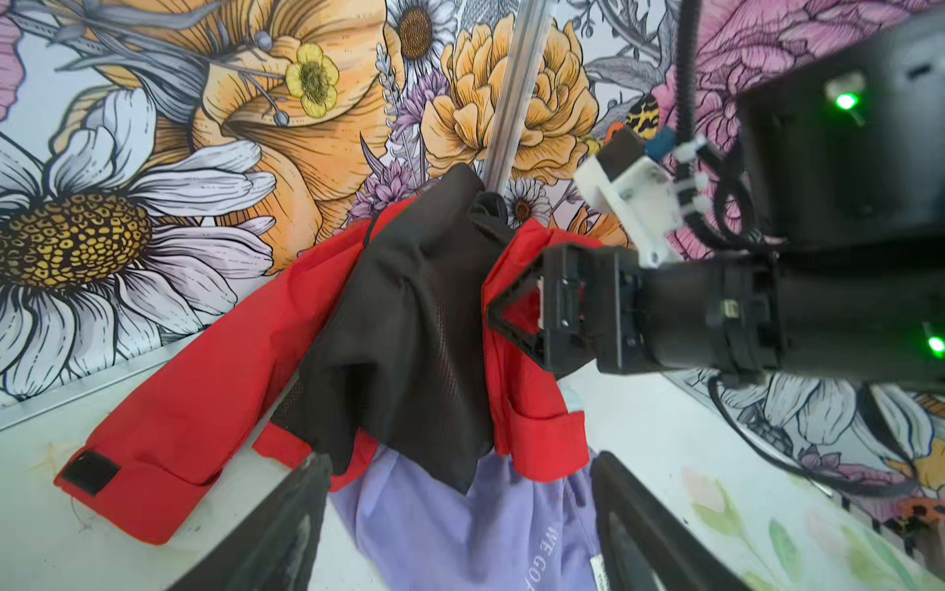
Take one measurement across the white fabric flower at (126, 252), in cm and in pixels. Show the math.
Physical size ≈ 22.0 cm
Endpoints: (80, 128), (160, 342)
Apparent size = √((160 − 80)² + (342 − 128)²) = 228 px
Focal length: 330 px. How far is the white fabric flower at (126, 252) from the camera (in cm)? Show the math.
Depth = focal length × physical size / apparent size = 330 × 22.0 / 228 = 31.8 cm
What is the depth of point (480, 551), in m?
0.26
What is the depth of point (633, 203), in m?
0.21
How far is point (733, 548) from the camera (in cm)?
33.0
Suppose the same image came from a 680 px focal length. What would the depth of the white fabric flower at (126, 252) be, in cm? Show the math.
Depth = focal length × physical size / apparent size = 680 × 22.0 / 228 = 65.6 cm
